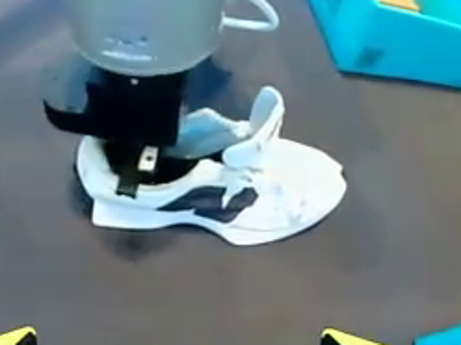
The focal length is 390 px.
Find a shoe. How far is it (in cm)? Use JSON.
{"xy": [255, 188], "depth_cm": 38.1}
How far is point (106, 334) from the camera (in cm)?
37.2
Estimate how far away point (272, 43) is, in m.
0.569
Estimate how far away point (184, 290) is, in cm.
39.9
